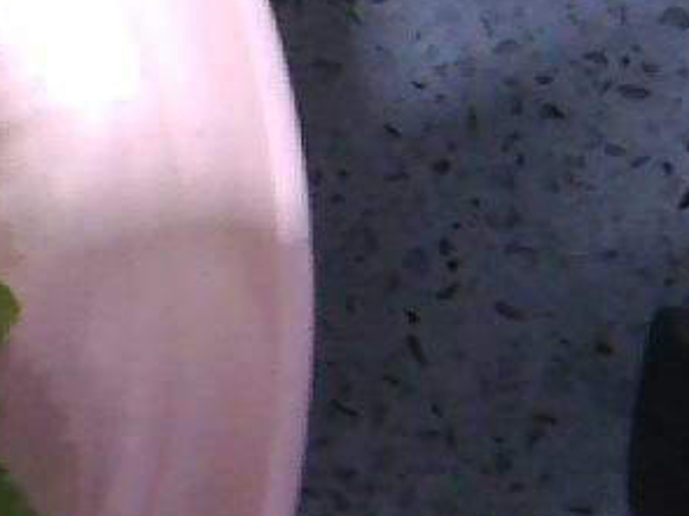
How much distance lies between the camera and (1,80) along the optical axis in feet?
0.420

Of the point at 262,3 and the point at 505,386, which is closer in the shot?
the point at 262,3

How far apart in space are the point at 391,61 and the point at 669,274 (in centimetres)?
4.2

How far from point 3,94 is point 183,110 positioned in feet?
0.076

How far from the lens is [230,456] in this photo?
120mm

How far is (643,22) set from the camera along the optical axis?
0.140 m

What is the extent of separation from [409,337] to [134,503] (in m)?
0.037

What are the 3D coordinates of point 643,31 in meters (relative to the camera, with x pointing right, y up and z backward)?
(0.036, 0.028, -0.140)

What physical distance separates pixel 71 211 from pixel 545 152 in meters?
0.056

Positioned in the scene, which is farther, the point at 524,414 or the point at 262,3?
the point at 524,414

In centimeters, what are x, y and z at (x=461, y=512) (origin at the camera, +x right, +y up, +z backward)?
(1.4, -2.9, -14.2)

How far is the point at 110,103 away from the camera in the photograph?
125mm

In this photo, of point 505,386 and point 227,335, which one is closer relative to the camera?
point 227,335

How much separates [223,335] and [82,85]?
0.104 ft

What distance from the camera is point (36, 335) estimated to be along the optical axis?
128 mm

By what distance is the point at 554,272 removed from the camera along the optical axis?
0.463 ft

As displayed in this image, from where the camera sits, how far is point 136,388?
126mm

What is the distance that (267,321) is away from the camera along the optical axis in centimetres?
11.8

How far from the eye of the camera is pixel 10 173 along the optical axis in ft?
0.423

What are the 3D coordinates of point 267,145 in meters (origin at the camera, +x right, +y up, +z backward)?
(-0.008, 0.011, -0.115)

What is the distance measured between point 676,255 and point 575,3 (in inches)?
1.28
